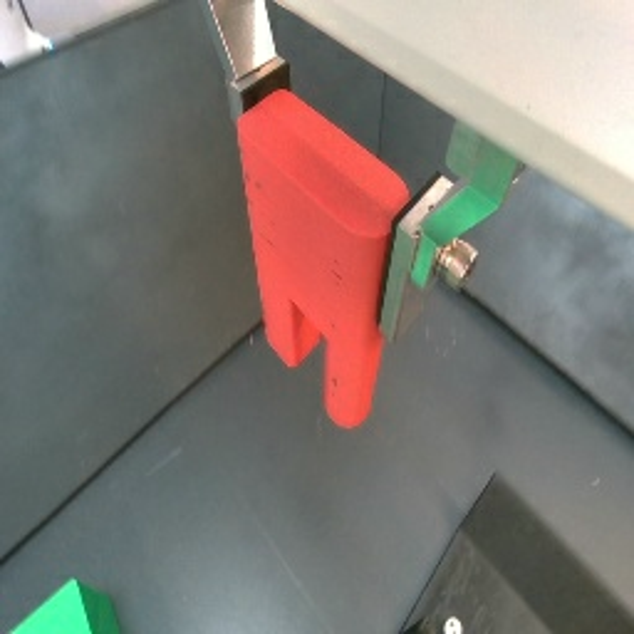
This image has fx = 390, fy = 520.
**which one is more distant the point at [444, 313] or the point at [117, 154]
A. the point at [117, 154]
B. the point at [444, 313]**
B. the point at [444, 313]

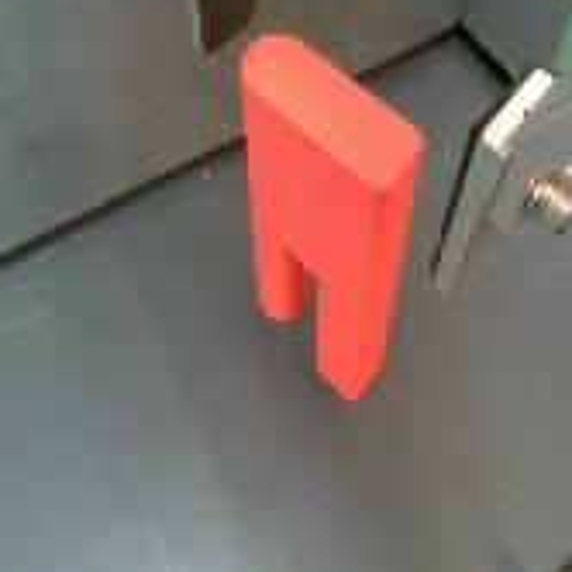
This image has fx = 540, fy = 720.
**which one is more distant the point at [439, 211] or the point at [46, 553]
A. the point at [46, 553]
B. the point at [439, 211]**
B. the point at [439, 211]

